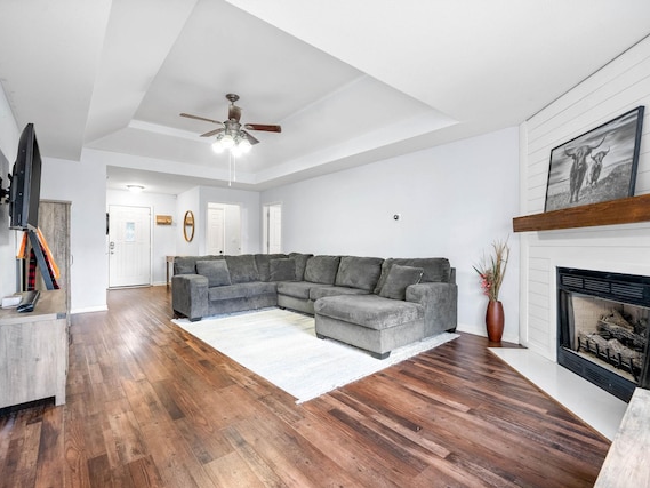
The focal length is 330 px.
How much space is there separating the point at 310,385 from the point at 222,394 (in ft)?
2.16

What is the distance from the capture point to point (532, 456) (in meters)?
1.72

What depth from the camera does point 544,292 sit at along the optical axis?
3.24 metres

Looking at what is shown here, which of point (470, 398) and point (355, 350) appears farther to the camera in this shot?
point (355, 350)

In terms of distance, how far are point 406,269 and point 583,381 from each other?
1893 millimetres

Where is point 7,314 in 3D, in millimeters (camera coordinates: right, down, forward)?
(-2175, 485, 2223)

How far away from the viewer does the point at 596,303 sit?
8.93ft

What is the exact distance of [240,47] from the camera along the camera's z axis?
2.86m

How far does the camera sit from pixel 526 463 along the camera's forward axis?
167cm

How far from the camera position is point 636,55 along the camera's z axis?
7.37 feet

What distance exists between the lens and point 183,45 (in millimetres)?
2820

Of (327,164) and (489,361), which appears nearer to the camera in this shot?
(489,361)

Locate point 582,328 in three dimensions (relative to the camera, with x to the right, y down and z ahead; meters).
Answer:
(2.20, 0.72, 2.82)

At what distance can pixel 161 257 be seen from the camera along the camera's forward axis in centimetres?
873

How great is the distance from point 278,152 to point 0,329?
4.48m

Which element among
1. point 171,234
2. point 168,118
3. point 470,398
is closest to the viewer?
point 470,398

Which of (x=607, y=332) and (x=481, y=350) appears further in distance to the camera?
(x=481, y=350)

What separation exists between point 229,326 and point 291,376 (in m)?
1.83

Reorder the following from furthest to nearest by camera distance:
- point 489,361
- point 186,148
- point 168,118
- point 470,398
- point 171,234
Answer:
point 171,234 → point 186,148 → point 168,118 → point 489,361 → point 470,398

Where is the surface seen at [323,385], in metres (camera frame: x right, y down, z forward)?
(-0.01, 1.10, 2.55)

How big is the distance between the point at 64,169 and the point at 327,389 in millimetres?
5244

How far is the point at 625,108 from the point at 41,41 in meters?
3.92

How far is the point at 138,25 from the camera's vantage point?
2221mm
